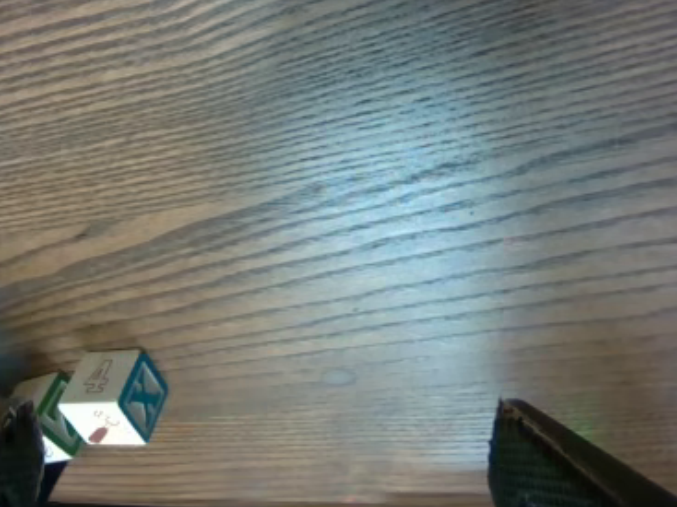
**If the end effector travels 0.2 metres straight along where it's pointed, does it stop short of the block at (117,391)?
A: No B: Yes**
A

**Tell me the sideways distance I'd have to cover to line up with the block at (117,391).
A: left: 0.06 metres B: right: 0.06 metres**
A

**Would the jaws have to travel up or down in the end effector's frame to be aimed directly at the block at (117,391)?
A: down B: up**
A

